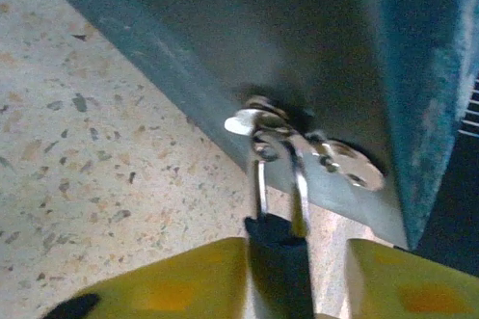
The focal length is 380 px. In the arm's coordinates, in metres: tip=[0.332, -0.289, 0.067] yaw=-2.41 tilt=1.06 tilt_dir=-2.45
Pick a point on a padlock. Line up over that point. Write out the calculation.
Padlock: pixel (280, 275)
Going straight down, the gripper lands at: (144, 188)
Error right in the image ≈ -0.012 m (measured in the arm's xy plane; from this camera angle, the point appears right of the landing spot)
Error up in the image ≈ 0.009 m (measured in the arm's xy plane; from this camera angle, the point appears below the landing spot)
Image right, in the arm's axes = (cos(yaw), sin(yaw)) = (cos(-2.41), sin(-2.41)) = (-0.744, -0.668)
Image up, in the arm's axes = (-sin(yaw), cos(yaw)) = (0.668, -0.744)
Move = error right × image right + error up × image up = -0.012 × (-0.744, -0.668) + 0.009 × (0.668, -0.744) = (0.015, 0.001) m
New position = tip + move = (0.332, -0.289) + (0.015, 0.001) = (0.347, -0.288) m
Distance to move = √(0.015² + 0.001²) = 0.015 m
Lined up already (within 0.02 m)? 0.015 < 0.02, so yes
